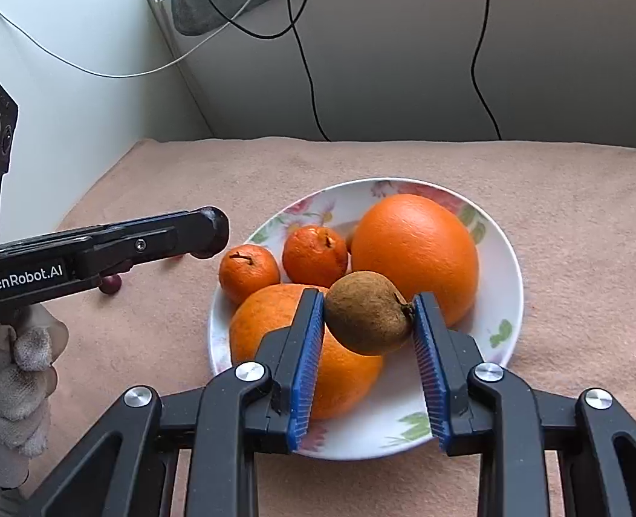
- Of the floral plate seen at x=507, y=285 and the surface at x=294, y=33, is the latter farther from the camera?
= Yes
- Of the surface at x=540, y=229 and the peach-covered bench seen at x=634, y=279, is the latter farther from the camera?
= No
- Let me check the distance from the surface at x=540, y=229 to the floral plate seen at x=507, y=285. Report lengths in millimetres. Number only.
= 72
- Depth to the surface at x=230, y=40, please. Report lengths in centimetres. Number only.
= 46.9
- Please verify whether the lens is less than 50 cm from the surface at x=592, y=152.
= Yes
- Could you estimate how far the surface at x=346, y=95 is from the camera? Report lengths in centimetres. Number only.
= 45.4
